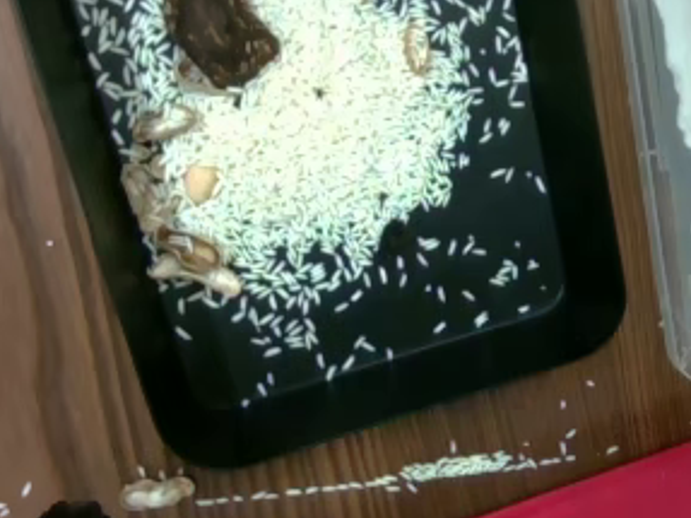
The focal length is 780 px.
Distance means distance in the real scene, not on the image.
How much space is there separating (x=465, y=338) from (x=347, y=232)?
0.07m

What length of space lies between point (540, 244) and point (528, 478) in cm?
11.2

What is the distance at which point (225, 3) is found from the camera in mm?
307

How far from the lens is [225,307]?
326 mm

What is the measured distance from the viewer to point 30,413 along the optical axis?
1.072 feet

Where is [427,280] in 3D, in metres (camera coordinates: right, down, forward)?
(0.036, 0.009, 0.336)

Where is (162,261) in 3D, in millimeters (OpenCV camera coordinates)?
(-68, 1, 318)

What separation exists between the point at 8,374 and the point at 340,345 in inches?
4.90

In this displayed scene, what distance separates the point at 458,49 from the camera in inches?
12.68

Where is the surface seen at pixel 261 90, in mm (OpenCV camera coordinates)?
(-31, -65, 313)

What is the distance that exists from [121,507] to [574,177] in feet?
0.76

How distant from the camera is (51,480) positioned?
0.33m

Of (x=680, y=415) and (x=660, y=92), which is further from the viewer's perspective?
(x=680, y=415)

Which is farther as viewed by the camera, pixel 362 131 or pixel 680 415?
pixel 680 415

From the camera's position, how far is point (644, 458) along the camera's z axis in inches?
14.50

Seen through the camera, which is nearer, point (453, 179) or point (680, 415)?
point (453, 179)

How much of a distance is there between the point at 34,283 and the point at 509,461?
0.21 m

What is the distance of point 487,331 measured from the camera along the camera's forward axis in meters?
0.34

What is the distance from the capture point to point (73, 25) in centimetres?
30.5

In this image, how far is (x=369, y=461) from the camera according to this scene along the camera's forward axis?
0.35 m

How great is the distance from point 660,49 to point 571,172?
68 mm
